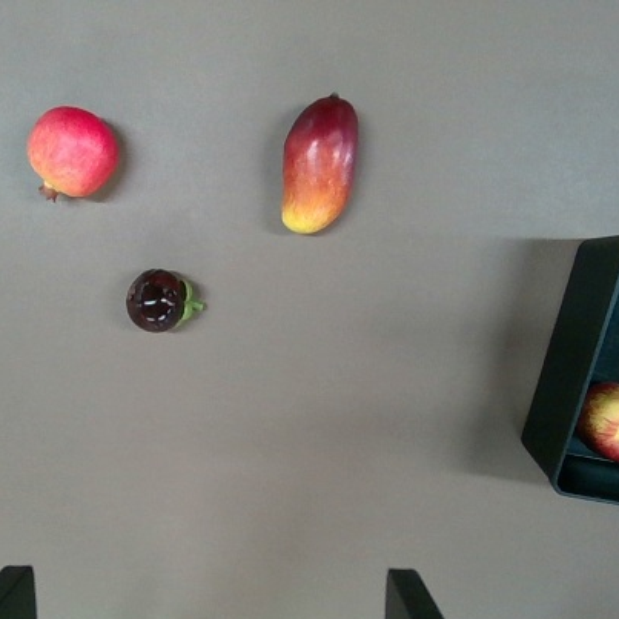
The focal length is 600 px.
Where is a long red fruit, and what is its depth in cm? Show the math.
Position in the image: (323, 139)
Edge pixels: (317, 231), (322, 98)
Size in pixels = √((322 − 317)² + (231 − 98)²) = 133 px
Physical size ≈ 11.5 cm
Depth = focal length × physical size / size in pixels = 600 × 11.5 / 133 = 51.9 cm
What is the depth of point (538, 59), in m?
0.55
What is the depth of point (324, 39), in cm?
55.1
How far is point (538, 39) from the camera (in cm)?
54.3
